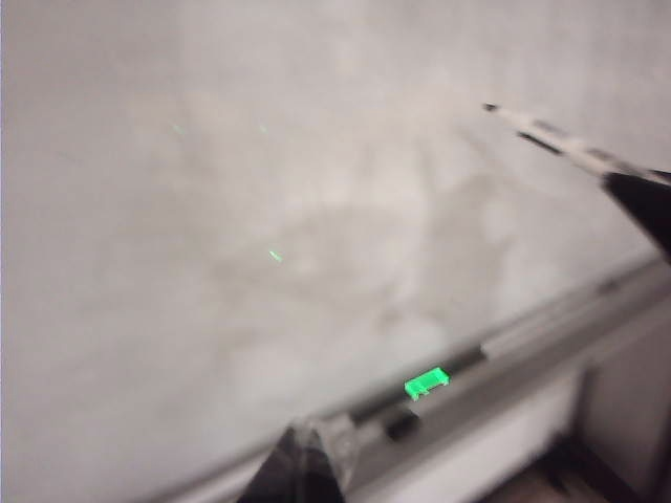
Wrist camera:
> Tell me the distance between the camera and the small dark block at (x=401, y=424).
46.7 cm
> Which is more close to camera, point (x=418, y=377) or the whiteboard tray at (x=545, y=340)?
point (x=418, y=377)
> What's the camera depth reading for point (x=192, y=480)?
38.0 cm
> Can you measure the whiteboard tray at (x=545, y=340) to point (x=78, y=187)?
54.0 cm
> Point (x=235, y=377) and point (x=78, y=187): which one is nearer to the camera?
point (x=78, y=187)
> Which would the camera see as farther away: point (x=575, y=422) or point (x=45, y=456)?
point (x=575, y=422)
